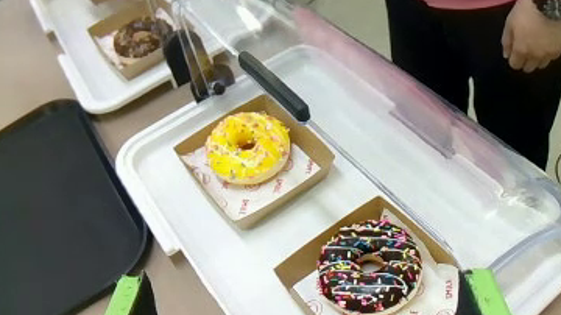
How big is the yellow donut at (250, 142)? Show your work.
Actual size ≈ 9.1 cm
Edges: (206, 148), (289, 148)
Size in the image = 289 − 206 = 83 px
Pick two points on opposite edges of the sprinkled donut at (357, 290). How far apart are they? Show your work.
Actual size ≈ 9.3 cm
Edges: (318, 268), (421, 268)
Size in the image = 421 − 318 = 103 px
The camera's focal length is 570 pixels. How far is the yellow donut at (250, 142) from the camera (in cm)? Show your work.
Distance = focal length × actual size / size in the image = 570 × 9.1 / 83 = 62.5 cm
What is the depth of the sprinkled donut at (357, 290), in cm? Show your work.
Distance = focal length × actual size / size in the image = 570 × 9.3 / 103 = 51.5 cm
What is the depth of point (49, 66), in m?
0.890
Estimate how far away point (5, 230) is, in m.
0.657
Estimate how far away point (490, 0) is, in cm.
68.6
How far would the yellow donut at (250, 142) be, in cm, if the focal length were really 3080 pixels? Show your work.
Distance = focal length × actual size / size in the image = 3080 × 9.1 / 83 = 337.7 cm
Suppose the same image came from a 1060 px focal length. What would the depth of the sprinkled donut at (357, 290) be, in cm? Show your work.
Distance = focal length × actual size / size in the image = 1060 × 9.3 / 103 = 95.7 cm
